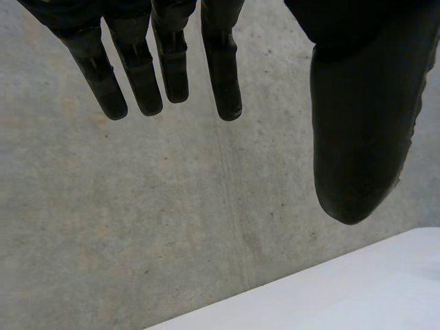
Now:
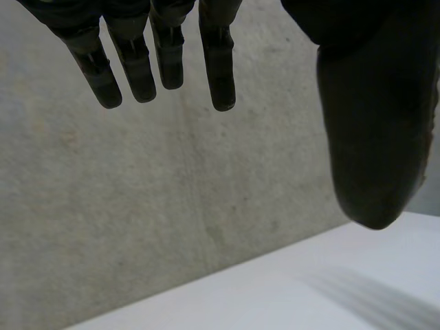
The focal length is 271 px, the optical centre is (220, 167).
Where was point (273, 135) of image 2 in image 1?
[308, 139]
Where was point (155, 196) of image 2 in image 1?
[189, 194]
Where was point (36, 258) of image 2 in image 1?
[48, 259]
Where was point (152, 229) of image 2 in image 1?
[185, 231]
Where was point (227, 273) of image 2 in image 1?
[267, 289]
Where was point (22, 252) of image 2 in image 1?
[32, 250]
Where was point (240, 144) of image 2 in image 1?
[277, 144]
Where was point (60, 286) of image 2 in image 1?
[72, 296]
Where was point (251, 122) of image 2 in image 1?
[287, 124]
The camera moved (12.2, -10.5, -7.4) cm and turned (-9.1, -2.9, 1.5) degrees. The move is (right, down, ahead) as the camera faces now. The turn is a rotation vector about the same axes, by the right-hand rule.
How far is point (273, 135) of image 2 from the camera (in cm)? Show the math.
Same point in image 1: (308, 139)
Lens distortion: small
Corrected for the turn = (308, 139) rotated by (9.1, 2.9, -1.5) degrees = (325, 91)
Parallax in x = 325 - 273 = 52 px
Pixels from centre = 325 - 220 = 105 px
Depth = (focal length × move right - pixels from centre × move ahead) / parallax = (271 × 12.2 - 105 × (-7.4)) / 52 = (3306.2 - (-777)) / 52 = 4083.2 / 52 = 78.5 cm
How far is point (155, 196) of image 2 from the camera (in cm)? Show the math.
Same point in image 1: (189, 194)
Lens distortion: small
Corrected for the turn = (189, 194) rotated by (9.1, 2.9, -1.5) degrees = (203, 151)
Parallax in x = 203 - 155 = 48 px
Pixels from centre = 203 - 220 = -17 px
Depth = (focal length × move right - pixels from centre × move ahead) / parallax = (271 × 12.2 - (-17) × (-7.4)) / 48 = (3306.2 - 125.8) / 48 = 3180.4 / 48 = 66.3 cm
